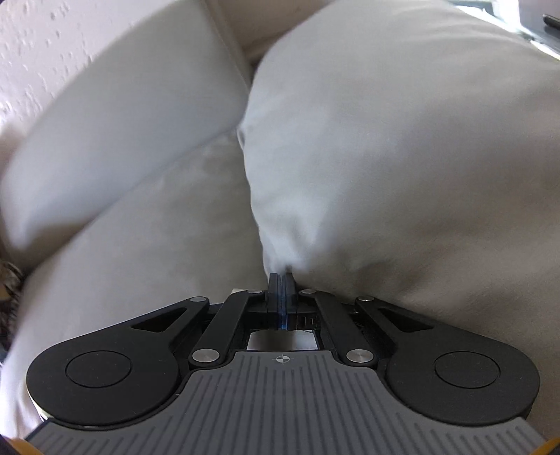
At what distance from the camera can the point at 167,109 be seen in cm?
29.6

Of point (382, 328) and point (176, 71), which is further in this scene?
point (176, 71)

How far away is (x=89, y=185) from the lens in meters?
0.333

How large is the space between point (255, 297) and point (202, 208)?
0.154m

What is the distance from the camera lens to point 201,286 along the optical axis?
17.5cm

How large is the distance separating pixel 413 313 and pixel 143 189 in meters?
0.328

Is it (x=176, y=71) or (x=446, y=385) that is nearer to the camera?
(x=446, y=385)

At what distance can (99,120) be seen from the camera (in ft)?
0.952

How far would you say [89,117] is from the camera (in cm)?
28.6

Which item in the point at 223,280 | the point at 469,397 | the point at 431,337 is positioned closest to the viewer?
the point at 469,397

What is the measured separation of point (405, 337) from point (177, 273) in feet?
0.570

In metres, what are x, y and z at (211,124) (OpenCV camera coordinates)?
(-0.092, -0.131, 0.309)

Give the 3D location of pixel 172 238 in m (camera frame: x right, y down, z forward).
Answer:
(-0.099, 0.011, 0.218)

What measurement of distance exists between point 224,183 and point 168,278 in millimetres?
102

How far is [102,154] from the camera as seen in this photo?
314mm

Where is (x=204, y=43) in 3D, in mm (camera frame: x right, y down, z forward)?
(-104, -241, 270)

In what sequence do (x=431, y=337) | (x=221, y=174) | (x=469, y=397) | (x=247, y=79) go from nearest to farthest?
(x=469, y=397), (x=431, y=337), (x=221, y=174), (x=247, y=79)

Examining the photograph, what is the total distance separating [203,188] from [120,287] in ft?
0.419

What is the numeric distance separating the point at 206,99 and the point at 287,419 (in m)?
0.338

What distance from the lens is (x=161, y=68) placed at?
27.0 centimetres

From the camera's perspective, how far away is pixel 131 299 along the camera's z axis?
19.1 centimetres

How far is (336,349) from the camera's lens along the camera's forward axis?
0.061 metres

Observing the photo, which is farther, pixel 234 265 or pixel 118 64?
pixel 118 64
